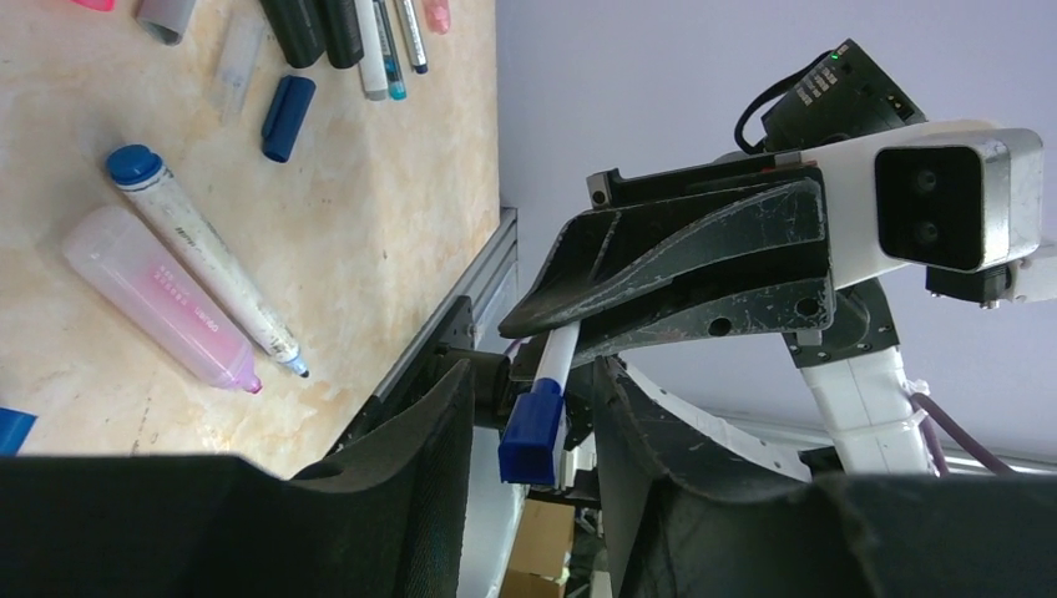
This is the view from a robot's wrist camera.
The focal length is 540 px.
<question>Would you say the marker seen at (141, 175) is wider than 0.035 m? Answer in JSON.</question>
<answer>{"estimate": false}</answer>
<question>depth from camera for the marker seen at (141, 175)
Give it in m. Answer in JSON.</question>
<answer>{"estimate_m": 0.167}</answer>
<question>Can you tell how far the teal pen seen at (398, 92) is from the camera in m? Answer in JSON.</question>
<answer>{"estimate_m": 0.342}</answer>
